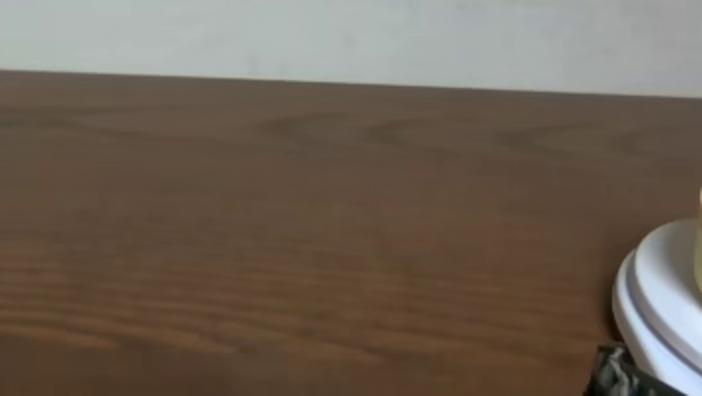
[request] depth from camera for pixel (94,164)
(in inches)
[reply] That's 17.6 inches.
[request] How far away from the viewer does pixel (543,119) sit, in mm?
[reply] I'd estimate 560 millimeters.
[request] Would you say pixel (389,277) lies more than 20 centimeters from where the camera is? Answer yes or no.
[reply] Yes.
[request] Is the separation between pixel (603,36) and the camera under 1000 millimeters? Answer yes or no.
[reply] Yes.
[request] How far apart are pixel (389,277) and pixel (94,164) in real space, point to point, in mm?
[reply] Approximately 233 millimeters.
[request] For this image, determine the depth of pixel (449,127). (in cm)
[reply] Somewhere near 53.3 centimeters.
